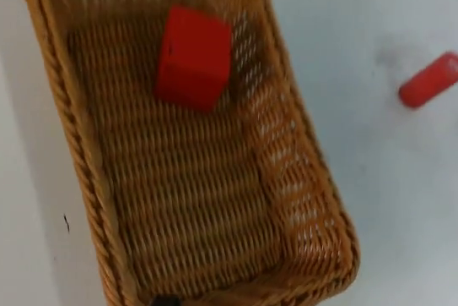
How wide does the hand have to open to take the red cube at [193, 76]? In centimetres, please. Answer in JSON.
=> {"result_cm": 5.2}
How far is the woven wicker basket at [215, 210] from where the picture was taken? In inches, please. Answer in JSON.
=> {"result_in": 16.3}
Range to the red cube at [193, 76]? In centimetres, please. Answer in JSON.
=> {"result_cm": 38.7}
